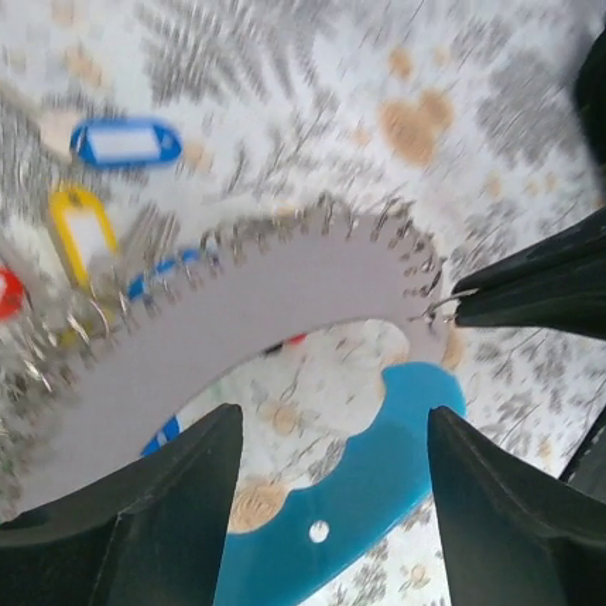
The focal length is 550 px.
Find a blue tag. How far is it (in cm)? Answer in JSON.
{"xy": [105, 141], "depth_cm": 23.6}
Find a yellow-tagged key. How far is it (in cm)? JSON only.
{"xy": [82, 233], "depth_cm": 22.3}
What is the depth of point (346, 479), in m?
0.163
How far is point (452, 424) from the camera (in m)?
0.127
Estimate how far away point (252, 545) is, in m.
0.152
